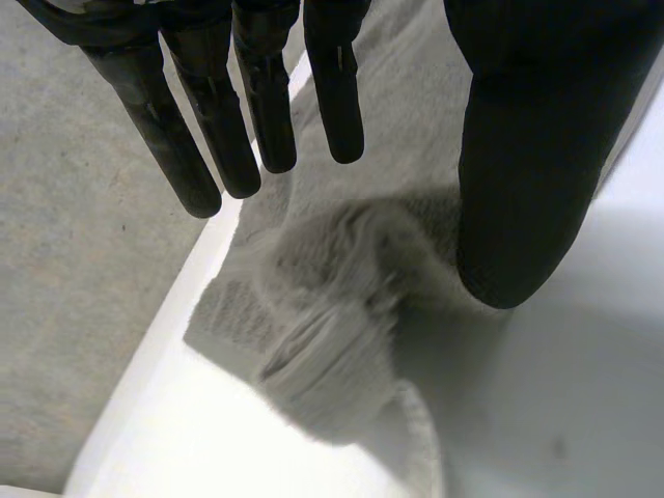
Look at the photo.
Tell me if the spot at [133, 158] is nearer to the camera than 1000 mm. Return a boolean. True
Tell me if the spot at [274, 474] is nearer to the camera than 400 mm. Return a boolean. True
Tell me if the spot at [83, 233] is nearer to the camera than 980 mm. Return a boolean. True
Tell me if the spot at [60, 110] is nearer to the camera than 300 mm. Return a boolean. False
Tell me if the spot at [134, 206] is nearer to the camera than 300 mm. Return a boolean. False
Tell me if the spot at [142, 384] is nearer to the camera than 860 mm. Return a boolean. True
